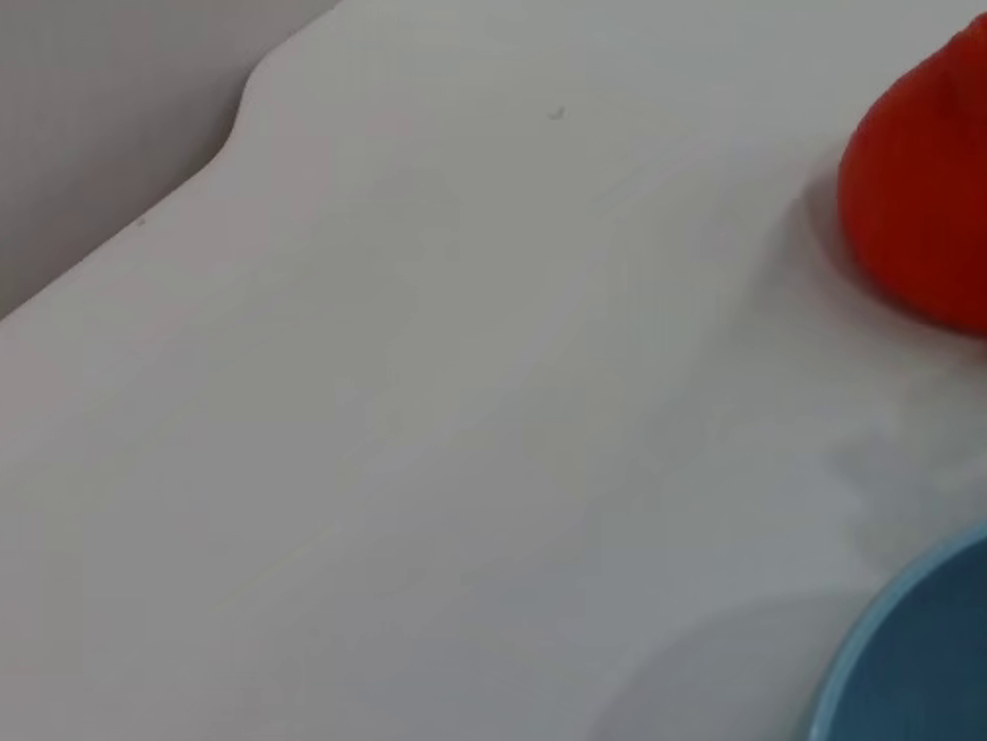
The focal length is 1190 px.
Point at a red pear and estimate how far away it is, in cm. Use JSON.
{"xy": [972, 179], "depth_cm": 30.9}
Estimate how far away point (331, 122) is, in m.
0.40
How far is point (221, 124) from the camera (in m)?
0.42
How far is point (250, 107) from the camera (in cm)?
40.5
